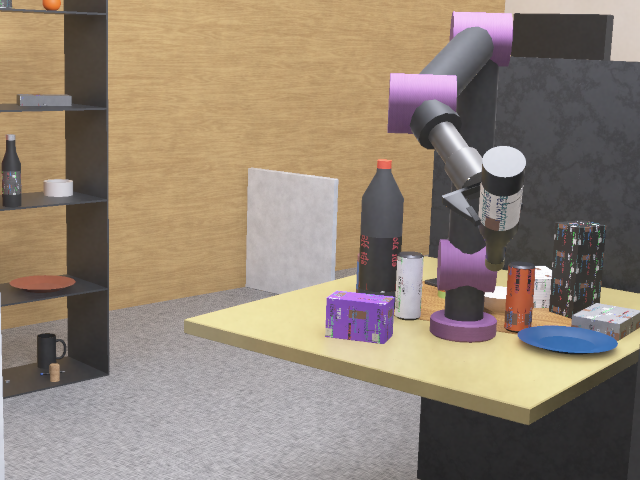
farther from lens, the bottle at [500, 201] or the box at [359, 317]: The box
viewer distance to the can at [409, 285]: 7.0 ft
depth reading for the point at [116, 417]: 11.0 ft
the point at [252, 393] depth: 11.8 ft
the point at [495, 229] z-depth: 5.0 ft
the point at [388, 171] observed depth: 7.2 ft
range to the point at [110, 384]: 12.0 ft
